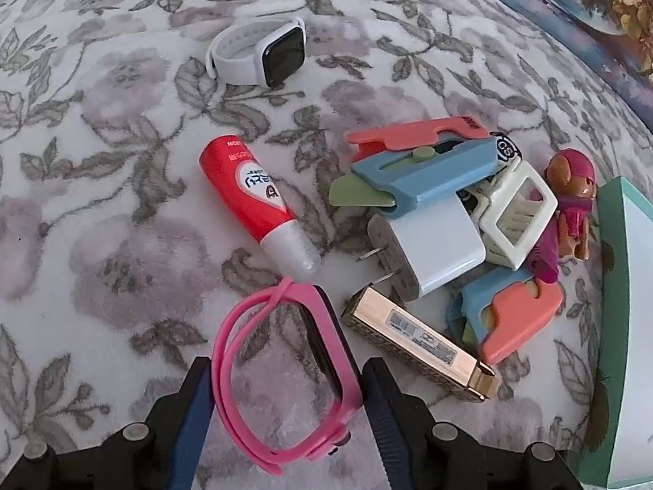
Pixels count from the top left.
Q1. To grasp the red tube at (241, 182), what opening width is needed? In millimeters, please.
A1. 21 millimeters

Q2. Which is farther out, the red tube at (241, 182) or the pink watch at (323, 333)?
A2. the red tube

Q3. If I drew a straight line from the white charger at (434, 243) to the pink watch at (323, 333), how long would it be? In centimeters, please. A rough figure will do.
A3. 7 centimeters

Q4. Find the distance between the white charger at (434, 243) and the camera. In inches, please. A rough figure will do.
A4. 6 inches

